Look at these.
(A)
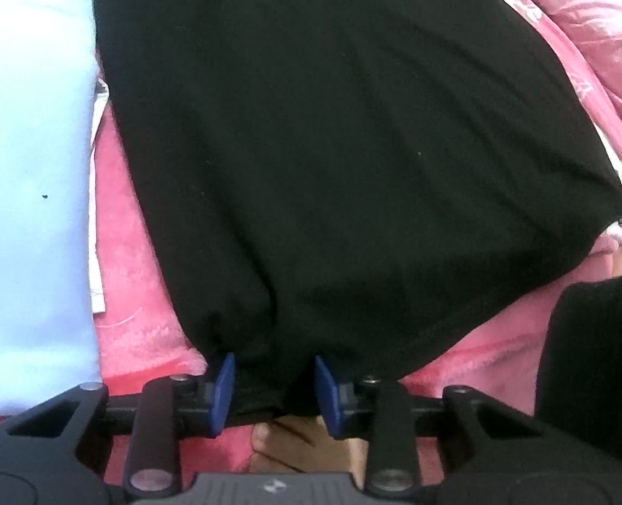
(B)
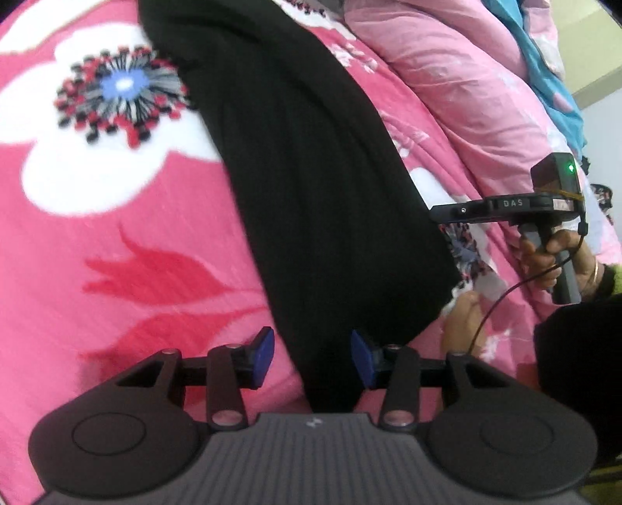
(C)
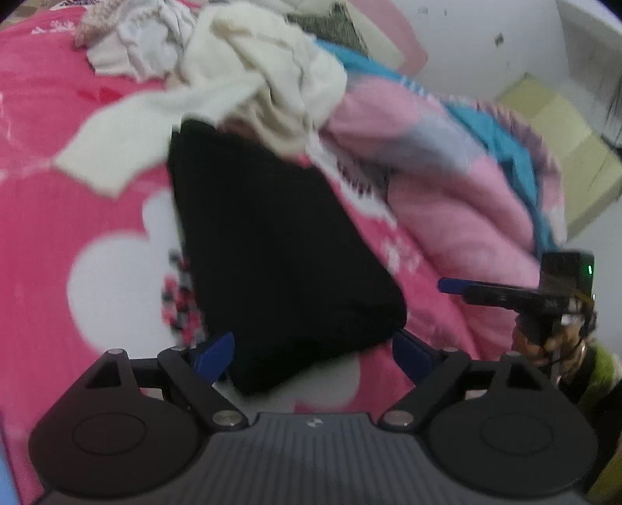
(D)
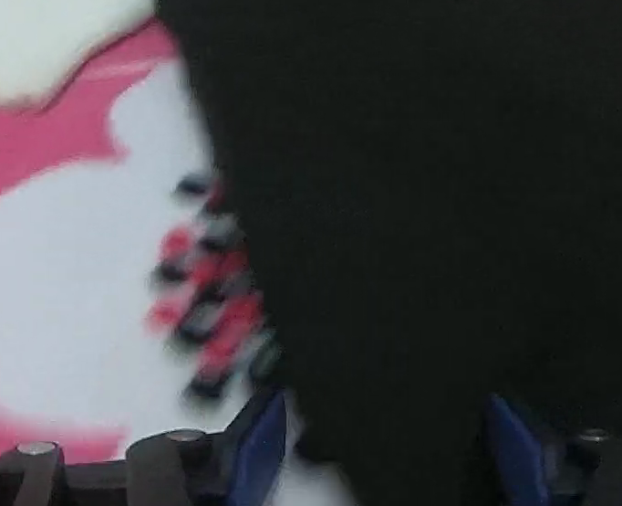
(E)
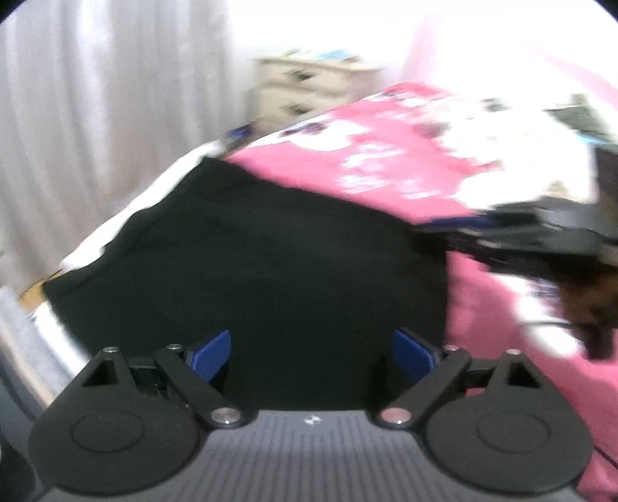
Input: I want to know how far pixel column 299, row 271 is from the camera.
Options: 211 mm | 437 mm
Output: 211 mm
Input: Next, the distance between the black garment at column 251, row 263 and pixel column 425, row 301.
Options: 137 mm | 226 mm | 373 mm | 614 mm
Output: 137 mm
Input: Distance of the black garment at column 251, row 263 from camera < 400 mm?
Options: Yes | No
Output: Yes
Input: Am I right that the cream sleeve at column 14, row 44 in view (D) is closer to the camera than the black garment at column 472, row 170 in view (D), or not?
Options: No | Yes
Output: No
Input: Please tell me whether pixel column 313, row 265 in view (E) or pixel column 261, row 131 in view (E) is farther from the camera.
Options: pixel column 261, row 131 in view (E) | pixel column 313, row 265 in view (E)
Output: pixel column 261, row 131 in view (E)
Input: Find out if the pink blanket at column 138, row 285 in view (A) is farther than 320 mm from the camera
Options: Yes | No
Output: No
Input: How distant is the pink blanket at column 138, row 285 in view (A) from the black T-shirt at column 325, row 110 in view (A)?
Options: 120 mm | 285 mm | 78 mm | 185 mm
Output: 120 mm
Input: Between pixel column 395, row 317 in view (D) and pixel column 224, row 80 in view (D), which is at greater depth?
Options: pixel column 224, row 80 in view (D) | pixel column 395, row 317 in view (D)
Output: pixel column 224, row 80 in view (D)
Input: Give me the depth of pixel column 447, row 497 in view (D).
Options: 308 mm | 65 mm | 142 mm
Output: 142 mm
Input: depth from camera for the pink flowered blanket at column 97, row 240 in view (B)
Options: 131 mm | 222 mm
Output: 131 mm
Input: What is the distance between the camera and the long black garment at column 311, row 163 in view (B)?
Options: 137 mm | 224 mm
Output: 224 mm
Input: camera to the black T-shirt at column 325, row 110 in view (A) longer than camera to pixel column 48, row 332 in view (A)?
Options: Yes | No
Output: Yes
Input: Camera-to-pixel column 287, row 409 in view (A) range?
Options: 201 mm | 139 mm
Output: 139 mm
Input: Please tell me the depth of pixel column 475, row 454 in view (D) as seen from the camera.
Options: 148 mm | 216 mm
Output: 148 mm
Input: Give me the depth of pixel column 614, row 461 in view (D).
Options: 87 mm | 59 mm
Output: 87 mm
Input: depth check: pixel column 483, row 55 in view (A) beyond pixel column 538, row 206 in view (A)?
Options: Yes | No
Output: Yes
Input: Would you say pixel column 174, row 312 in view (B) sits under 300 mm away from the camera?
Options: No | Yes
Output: Yes
